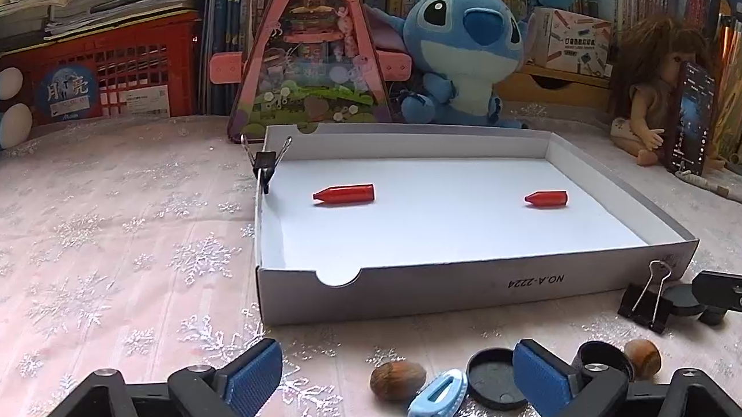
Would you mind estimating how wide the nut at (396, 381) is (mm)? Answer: 23
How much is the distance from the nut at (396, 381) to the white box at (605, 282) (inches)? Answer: 6.2
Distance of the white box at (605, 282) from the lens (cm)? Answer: 25.0
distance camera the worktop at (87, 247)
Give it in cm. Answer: 23.3
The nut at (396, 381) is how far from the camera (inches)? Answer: 6.6
